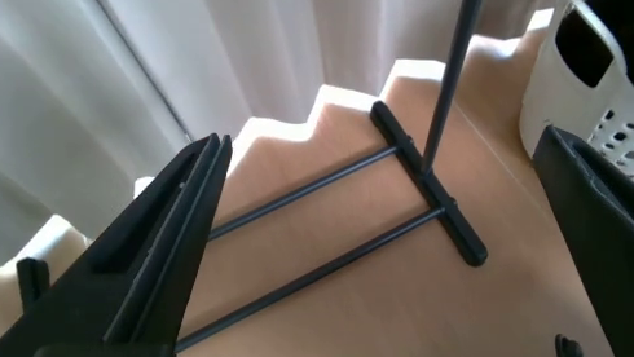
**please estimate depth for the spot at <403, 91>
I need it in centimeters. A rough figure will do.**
Around 98 cm

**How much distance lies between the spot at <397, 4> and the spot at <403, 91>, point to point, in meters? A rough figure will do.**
Around 0.23 m

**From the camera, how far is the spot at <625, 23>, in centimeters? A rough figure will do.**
Around 54 cm

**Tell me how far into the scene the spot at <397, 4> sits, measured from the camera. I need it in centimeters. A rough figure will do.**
Around 80 cm

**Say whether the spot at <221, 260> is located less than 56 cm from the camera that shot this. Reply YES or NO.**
NO

